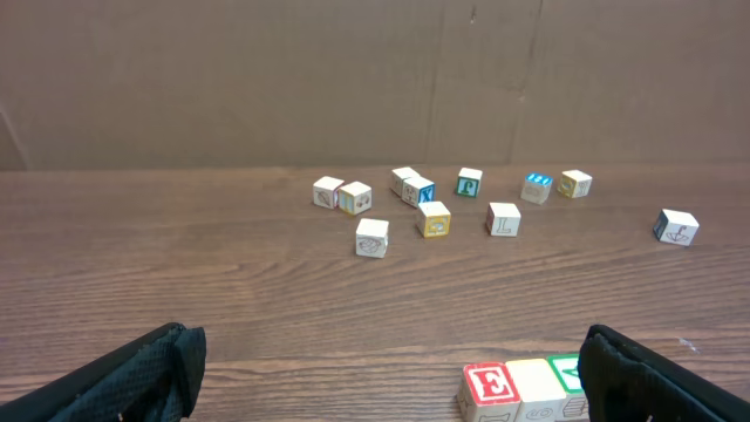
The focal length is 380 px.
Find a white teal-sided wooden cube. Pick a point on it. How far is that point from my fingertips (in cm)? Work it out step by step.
Where the fingertips would meet: pixel (372, 346), depth: about 9.5 cm
White teal-sided wooden cube: pixel (675, 227), depth: about 43.8 cm
Forward = object depth - fingertip depth = 43.8 - 9.5 = 34.3 cm
Right of the fingertips: about 34.9 cm
Down from the fingertips: about -1.5 cm
Distance = sqrt(forward^2 + right^2 + down^2) = sqrt(34.3^2 + 34.9^2 + (-1.5)^2) = 49.0 cm
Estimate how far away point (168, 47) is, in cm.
52.1
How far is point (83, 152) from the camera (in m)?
0.583
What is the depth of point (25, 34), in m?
0.498
